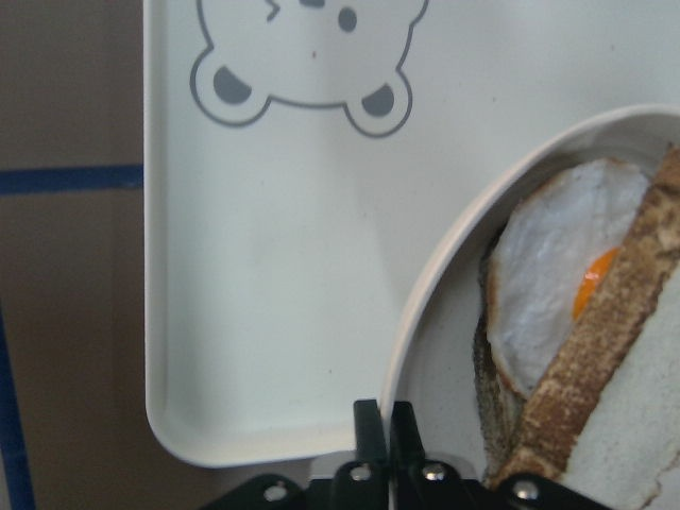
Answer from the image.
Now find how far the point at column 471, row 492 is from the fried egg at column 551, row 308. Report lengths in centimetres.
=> about 7.9 centimetres
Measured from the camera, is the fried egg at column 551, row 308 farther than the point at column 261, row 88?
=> no
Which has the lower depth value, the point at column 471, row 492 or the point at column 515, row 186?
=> the point at column 471, row 492
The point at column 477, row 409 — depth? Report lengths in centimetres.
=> about 18.8 centimetres
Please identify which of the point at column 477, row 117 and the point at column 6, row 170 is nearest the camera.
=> the point at column 6, row 170
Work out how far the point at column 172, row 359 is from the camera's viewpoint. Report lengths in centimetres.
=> about 22.8 centimetres
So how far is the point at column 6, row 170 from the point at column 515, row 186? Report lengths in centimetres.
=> about 20.2 centimetres
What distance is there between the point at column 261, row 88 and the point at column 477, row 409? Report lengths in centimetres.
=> about 16.4 centimetres
